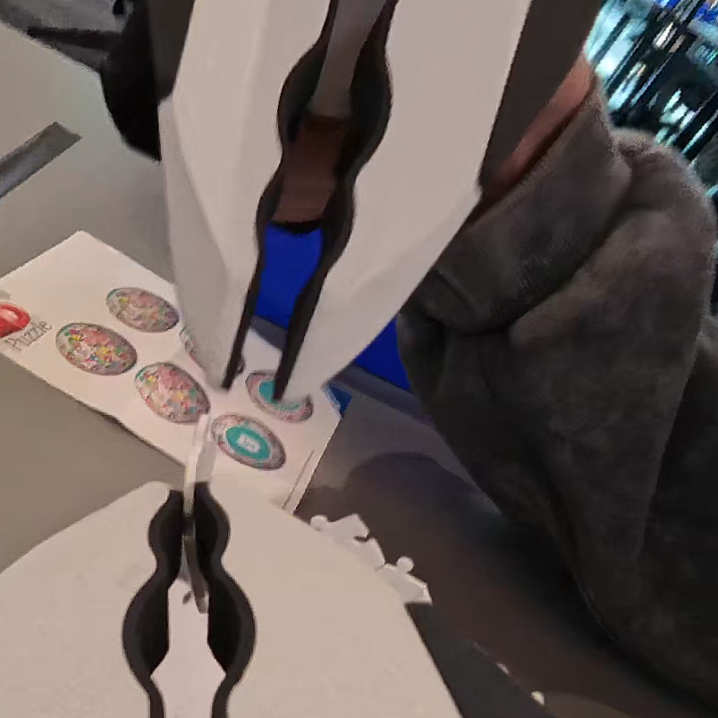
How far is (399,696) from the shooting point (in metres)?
0.077

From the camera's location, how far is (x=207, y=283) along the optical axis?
5.84 inches

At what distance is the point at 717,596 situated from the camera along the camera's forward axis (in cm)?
38.6

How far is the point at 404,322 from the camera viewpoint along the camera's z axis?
370 mm

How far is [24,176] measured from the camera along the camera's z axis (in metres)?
0.504

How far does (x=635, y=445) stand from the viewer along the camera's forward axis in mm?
345

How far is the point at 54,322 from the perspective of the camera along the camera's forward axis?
15.61 inches
